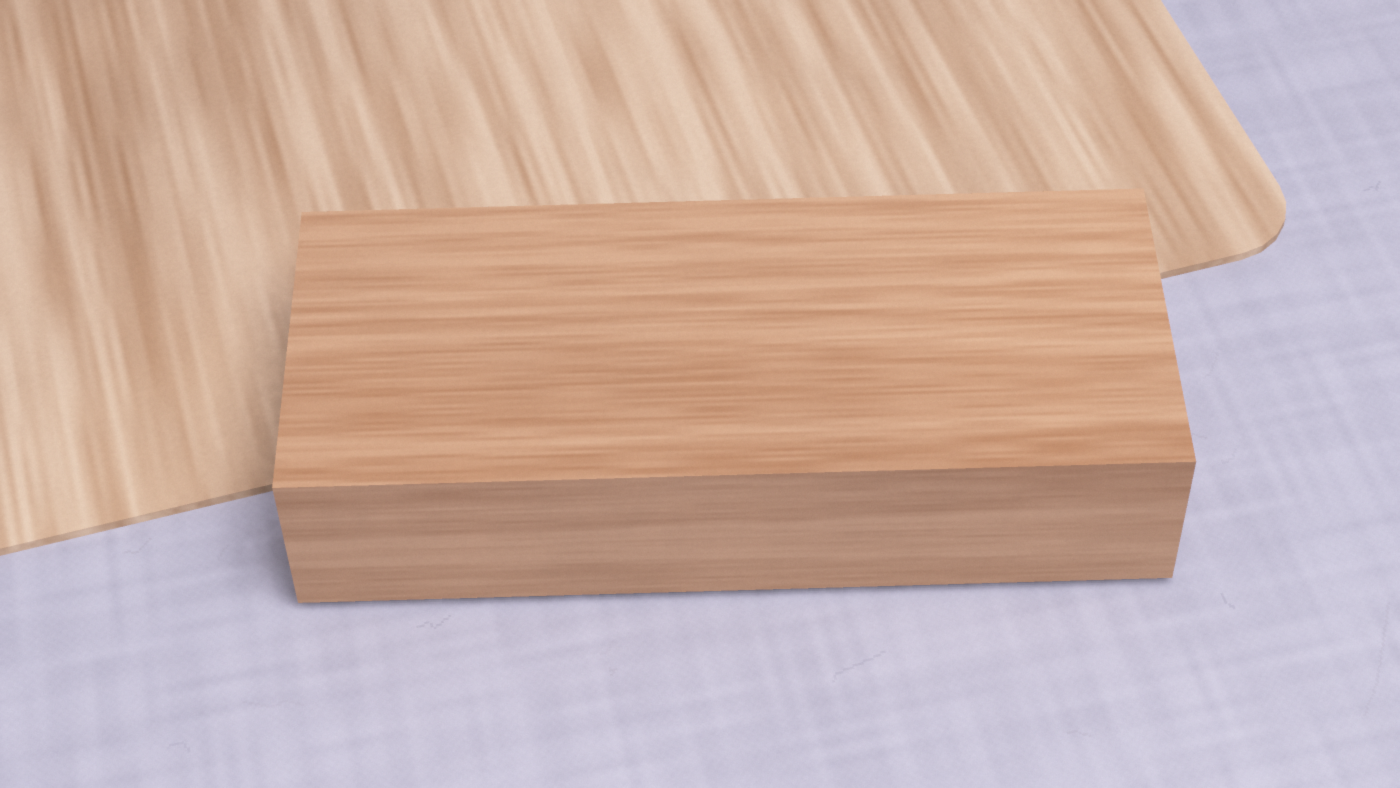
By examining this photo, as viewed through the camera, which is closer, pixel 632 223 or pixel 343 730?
pixel 343 730

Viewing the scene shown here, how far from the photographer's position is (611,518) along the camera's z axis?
0.33m

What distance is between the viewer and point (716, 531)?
333mm

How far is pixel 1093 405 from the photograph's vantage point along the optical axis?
331mm

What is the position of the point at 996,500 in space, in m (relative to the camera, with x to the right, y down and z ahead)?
(0.038, 0.014, 0.329)

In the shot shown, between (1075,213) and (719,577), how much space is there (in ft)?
0.23

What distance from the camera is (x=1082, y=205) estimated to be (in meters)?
0.35

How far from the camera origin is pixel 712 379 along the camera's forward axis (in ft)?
1.10

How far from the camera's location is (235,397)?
366 mm

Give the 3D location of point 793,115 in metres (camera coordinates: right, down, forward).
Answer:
(0.015, -0.043, 0.402)

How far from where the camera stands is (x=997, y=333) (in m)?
0.34

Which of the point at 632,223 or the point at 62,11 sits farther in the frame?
the point at 62,11

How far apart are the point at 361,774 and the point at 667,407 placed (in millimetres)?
61

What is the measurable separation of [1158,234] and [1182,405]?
2.35 inches

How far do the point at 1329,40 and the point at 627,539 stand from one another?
15.6 centimetres

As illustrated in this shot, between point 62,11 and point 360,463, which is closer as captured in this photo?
point 360,463

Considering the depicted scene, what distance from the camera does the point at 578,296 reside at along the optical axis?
34.4 cm
